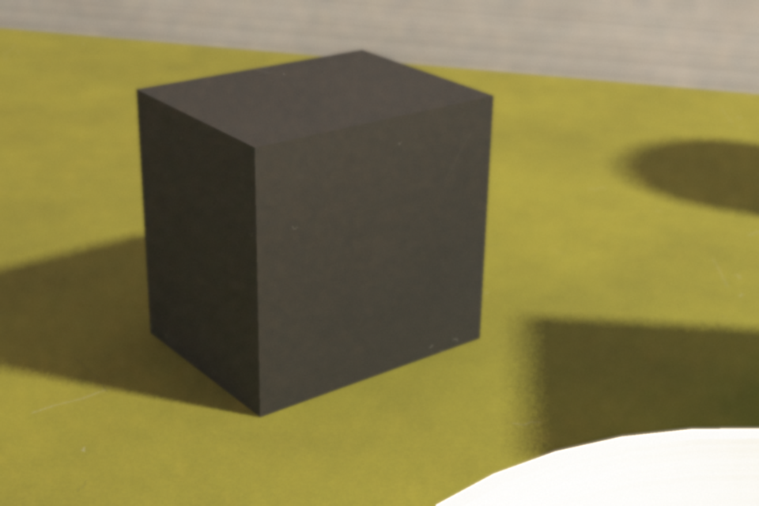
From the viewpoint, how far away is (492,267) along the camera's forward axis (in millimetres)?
369

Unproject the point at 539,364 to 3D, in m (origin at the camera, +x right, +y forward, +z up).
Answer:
(0.040, 0.316, -0.027)

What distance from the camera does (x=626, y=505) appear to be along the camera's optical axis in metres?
0.214

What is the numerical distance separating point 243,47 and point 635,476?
0.635 m

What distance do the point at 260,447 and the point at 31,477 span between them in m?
0.048

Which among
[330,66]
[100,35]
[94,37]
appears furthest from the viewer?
[100,35]

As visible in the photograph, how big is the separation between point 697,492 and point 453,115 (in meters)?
0.114

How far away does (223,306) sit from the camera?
0.292m

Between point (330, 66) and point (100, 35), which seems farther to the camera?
point (100, 35)

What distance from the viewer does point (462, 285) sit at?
1.042 feet

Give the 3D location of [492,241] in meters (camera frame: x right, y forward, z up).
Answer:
(0.034, 0.387, 0.003)

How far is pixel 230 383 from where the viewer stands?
0.298m

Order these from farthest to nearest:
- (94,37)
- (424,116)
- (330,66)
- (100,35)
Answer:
(100,35) > (94,37) > (330,66) > (424,116)

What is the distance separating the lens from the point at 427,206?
30.1 cm

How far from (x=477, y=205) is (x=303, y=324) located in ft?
0.178

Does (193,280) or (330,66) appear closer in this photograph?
(193,280)

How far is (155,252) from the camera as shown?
0.314 metres

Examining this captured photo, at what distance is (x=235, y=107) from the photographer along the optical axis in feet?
0.952

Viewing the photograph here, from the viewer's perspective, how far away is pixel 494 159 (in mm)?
456

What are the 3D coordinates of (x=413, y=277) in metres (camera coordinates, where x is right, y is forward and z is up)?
(0.008, 0.306, -0.006)

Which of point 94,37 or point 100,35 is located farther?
point 100,35

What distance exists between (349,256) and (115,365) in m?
0.066

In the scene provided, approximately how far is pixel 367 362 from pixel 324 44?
0.518 m
